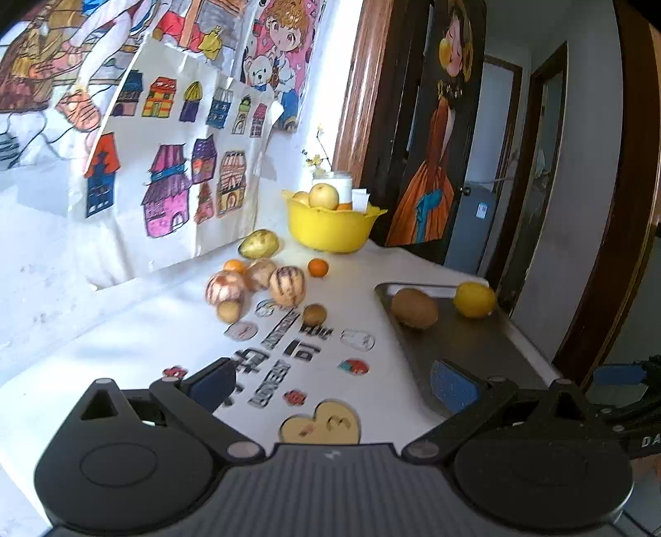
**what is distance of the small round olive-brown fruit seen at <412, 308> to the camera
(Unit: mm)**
379 millimetres

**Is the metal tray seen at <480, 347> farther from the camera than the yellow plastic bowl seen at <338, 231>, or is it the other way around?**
The yellow plastic bowl

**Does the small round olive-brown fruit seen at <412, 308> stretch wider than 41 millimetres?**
Yes

